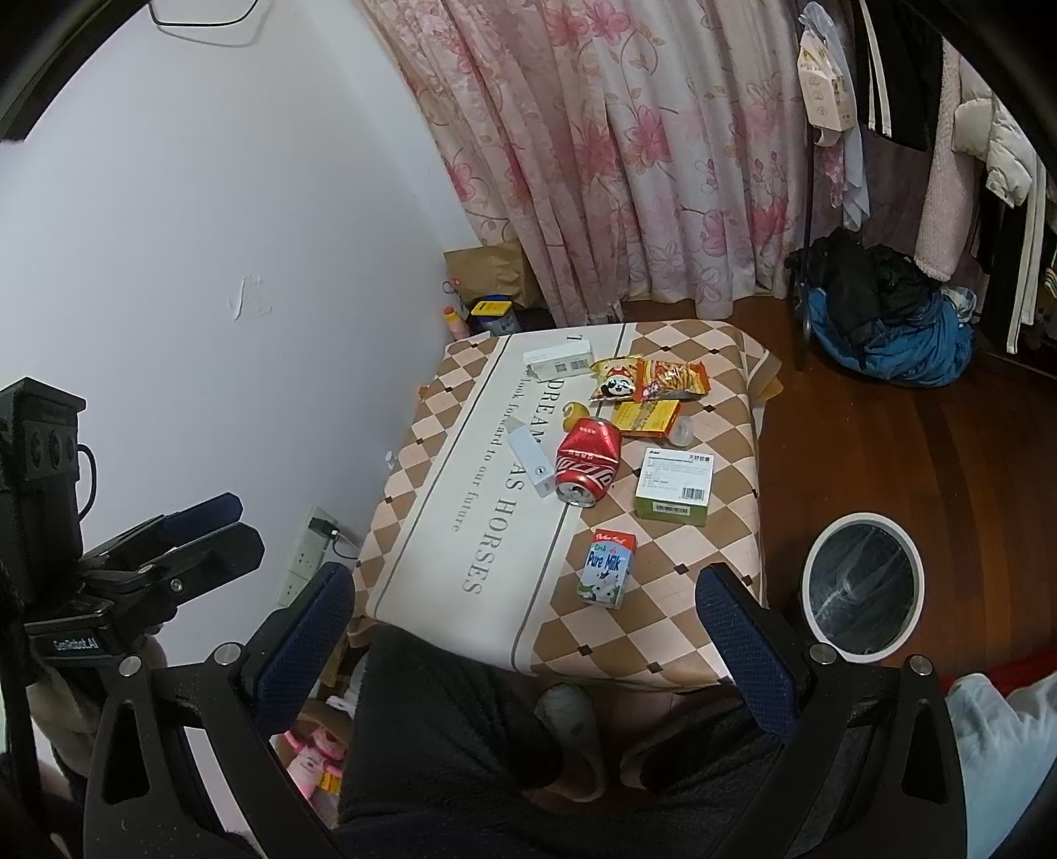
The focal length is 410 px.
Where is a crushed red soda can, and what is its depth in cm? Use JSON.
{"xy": [588, 454], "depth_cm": 51.1}
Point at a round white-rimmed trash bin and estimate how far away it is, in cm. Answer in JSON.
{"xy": [864, 573], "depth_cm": 55.7}
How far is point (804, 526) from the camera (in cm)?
77.1
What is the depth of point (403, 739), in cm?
34.3
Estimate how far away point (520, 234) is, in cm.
102.6
